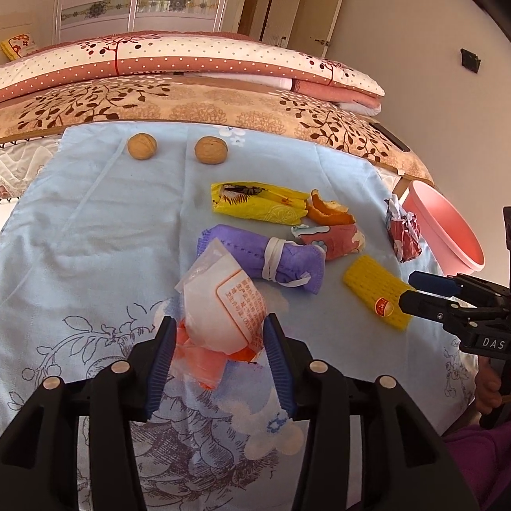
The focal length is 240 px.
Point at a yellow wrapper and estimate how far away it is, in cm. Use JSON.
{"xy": [243, 199], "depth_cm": 20.9}
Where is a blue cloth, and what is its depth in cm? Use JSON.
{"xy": [95, 249], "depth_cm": 17.6}
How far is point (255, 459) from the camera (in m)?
0.10
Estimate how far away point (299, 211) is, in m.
0.22
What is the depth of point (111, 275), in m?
0.17
